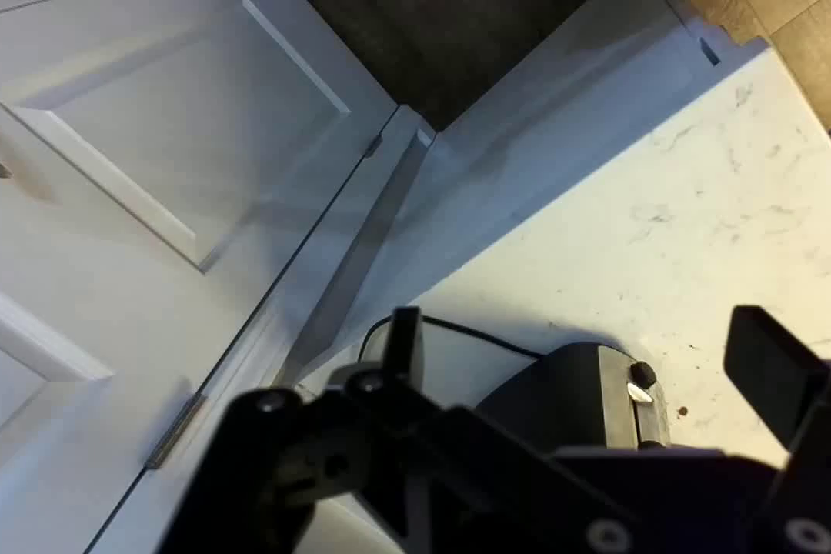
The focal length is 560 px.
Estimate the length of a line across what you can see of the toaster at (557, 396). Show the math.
True span ≈ 20.2 cm
Opposite edges: (483, 399), (663, 393)
Span in pixels = √((663 − 483)² + (399 − 393)²) = 180 px
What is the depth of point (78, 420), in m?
0.56
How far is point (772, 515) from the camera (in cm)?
7.2
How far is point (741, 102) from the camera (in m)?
0.46
